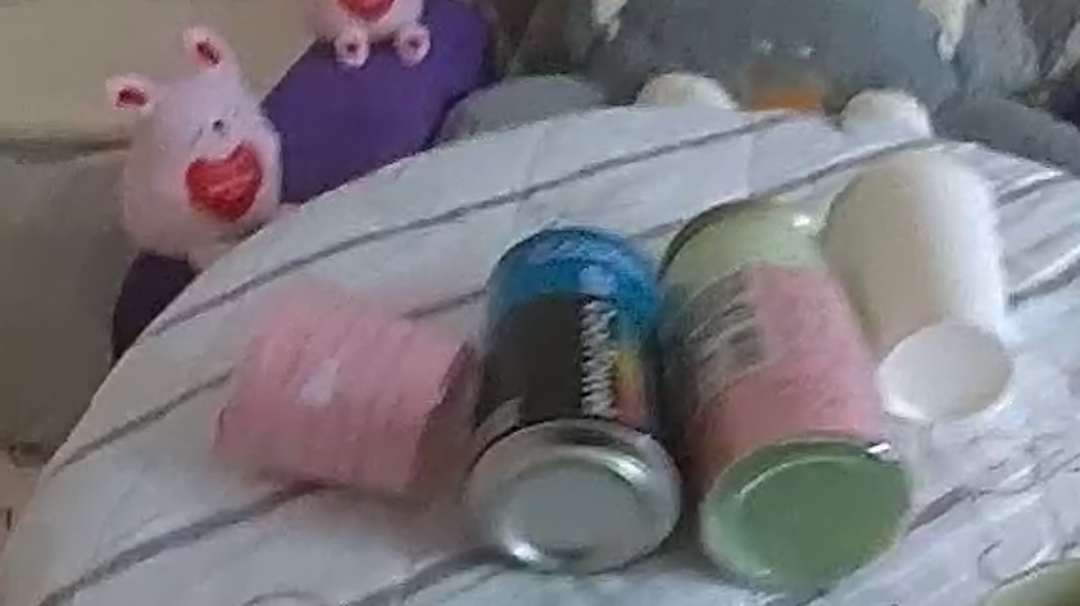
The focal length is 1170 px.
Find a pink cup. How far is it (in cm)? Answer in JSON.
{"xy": [348, 397], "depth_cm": 36.4}
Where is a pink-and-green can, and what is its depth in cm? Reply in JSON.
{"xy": [792, 397], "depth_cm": 33.1}
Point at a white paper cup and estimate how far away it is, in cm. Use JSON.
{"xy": [933, 293], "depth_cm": 38.6}
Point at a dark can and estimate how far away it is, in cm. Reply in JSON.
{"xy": [574, 425], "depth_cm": 32.9}
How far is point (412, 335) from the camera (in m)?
0.38
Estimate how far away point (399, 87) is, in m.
0.98
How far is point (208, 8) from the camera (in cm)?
144.4
